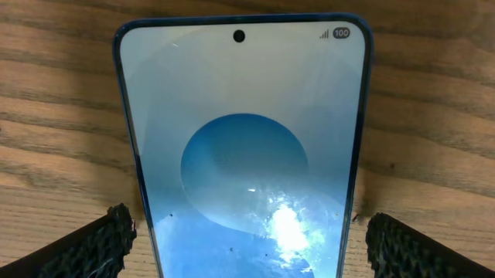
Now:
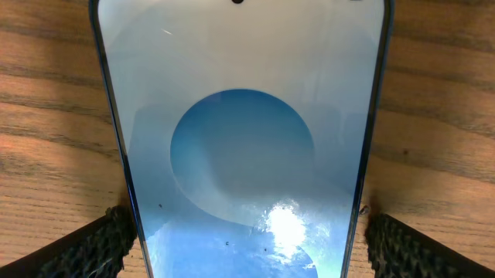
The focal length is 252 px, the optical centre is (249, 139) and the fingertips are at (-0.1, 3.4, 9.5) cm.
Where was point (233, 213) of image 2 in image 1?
[236, 222]
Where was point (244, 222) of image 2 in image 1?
[246, 230]
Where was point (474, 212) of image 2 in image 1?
[458, 219]
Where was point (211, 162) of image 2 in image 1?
[217, 175]
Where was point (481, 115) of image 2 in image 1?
[458, 132]
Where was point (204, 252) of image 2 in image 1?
[210, 258]
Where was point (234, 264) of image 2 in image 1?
[238, 268]
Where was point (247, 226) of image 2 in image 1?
[249, 233]
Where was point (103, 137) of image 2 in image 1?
[120, 154]
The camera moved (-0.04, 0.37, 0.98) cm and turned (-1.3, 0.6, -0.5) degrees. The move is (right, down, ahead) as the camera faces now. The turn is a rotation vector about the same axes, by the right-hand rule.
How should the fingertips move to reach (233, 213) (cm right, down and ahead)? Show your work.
In image 1: (236, 222)
Lens distortion: small
With the camera's turn undone = (236, 222) rotated by (1.3, -0.6, 0.5) degrees = (233, 216)
Parallax in y = 216 - 213 = 3 px, too small to triangulate
Depth ≈ 8.3 cm
Right of the camera = (x - centre x) · depth / focal length = (233 - 249) · 8.3 / 252 = -0.5 cm
Down from the camera = (y - centre y) · depth / focal length = (213 - 139) · 8.3 / 252 = 2.4 cm
Offset = (right, down, depth) - fingertips = (-0.5, 2.4, 8.3) - (-0.1, 3.4, 9.5) = (-0.4, -1.0, -1.2) cm
Between the fingers? maybe
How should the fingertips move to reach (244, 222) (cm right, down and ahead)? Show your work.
In image 1: (246, 230)
Lens distortion: small
With the camera's turn undone = (246, 230) rotated by (1.3, -0.6, 0.5) degrees = (243, 224)
Parallax in y = 224 - 222 = 2 px, too small to triangulate
Depth ≈ 8.4 cm
Right of the camera = (x - centre x) · depth / focal length = (244 - 249) · 8.4 / 252 = -0.2 cm
Down from the camera = (y - centre y) · depth / focal length = (222 - 139) · 8.4 / 252 = 2.8 cm
Offset = (right, down, depth) - fingertips = (-0.2, 2.8, 8.4) - (-0.1, 3.4, 9.5) = (-0.1, -0.6, -1.1) cm
Between the fingers? maybe
